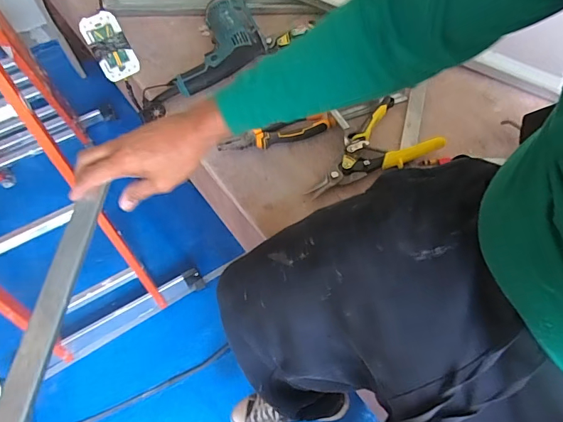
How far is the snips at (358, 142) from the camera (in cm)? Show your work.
Edges: (313, 198), (440, 136)
Actual size ≈ 23.1 cm
Size in pixels = √((440 - 313)² + (198 - 136)²) = 141 px
Focal length ≈ 400 px
Distance from the camera = focal length × actual size / size in pixels = 400 × 23.1 / 141 = 65.5 cm
